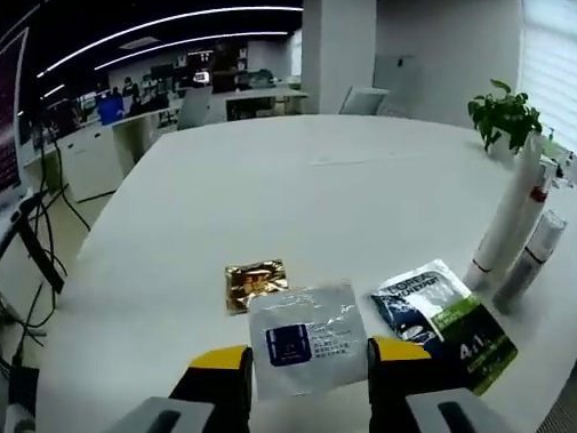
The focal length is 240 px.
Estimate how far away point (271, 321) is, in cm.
12.0
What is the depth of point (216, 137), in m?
0.718
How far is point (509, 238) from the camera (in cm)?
18.3
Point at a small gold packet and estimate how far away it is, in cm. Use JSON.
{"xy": [262, 278], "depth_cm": 25.4}
